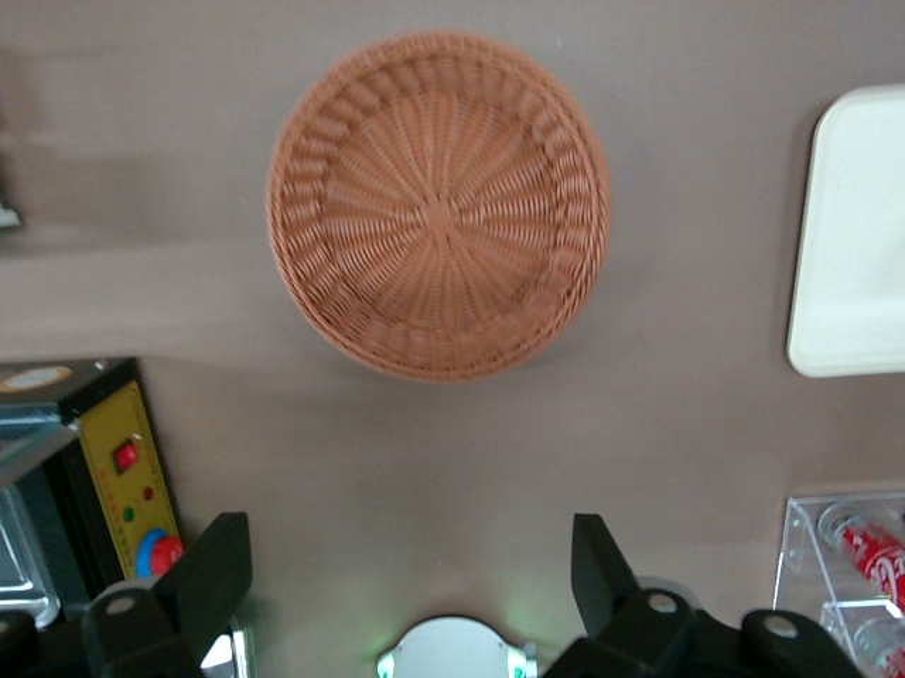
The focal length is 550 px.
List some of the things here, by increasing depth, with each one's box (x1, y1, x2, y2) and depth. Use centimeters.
- black and yellow machine: [0, 357, 182, 627], 47.4 cm
- round wicker basket: [267, 32, 609, 381], 50.5 cm
- white rectangular tray: [788, 85, 905, 377], 54.4 cm
- red Coca-Cola bottle: [817, 504, 905, 612], 55.6 cm
- clear plastic container: [773, 492, 905, 678], 65.0 cm

